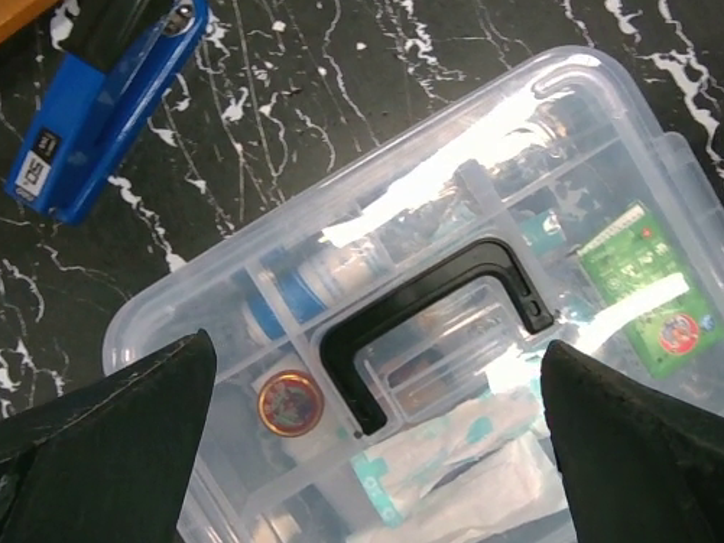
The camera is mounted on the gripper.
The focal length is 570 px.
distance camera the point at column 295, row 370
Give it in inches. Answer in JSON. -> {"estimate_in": 8}
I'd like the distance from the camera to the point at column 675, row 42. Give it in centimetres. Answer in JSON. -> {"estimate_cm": 33}
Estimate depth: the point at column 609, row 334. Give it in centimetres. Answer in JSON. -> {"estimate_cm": 20}
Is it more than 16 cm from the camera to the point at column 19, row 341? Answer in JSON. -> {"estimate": true}
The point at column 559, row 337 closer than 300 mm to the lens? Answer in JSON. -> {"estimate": true}
